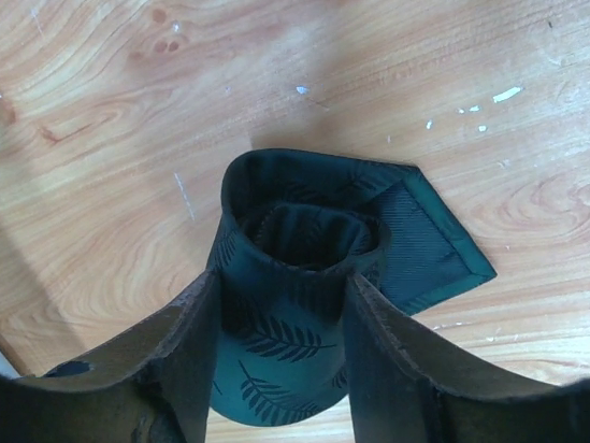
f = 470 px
Q1. Tell me how far into the scene pixel [147, 280] sits, measured from the camera.
A1. 23.3cm

Q2. How far back from the lens is pixel [511, 176]?
A2. 17.0cm

Q3. Out of pixel [501, 357] and pixel [286, 259], which one is the farther away?
A3. pixel [501, 357]

Q4. Camera-wise, pixel [81, 148] or pixel [587, 84], which is closer?
A4. pixel [587, 84]

Q5. Estimate, in the real 3D scene, the distance from pixel [258, 346] to pixel [587, 84].
A5. 13.4cm

